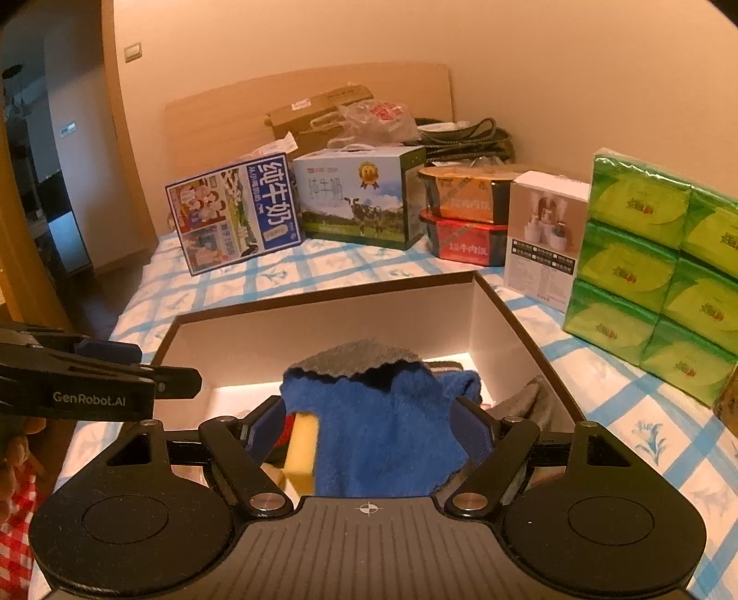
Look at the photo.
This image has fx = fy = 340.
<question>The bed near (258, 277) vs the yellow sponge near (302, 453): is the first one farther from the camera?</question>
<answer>Yes.</answer>
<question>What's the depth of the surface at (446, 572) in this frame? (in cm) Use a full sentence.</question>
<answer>The surface at (446, 572) sits 4.0cm from the camera.</answer>
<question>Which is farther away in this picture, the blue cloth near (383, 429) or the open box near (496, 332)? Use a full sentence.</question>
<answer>Looking at the blue cloth near (383, 429) and the open box near (496, 332), the one further back is the open box.</answer>
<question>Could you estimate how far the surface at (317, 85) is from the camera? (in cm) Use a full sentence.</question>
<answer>The surface at (317, 85) lies at roughly 123.2cm from the camera.</answer>
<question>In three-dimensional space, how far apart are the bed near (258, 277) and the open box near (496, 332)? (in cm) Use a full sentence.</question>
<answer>The real-world distance between the bed near (258, 277) and the open box near (496, 332) is approximately 50.0cm.</answer>
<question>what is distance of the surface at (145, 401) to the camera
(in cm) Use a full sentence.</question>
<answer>Relative to the camera, the surface at (145, 401) sits at a depth of 13.1cm.</answer>
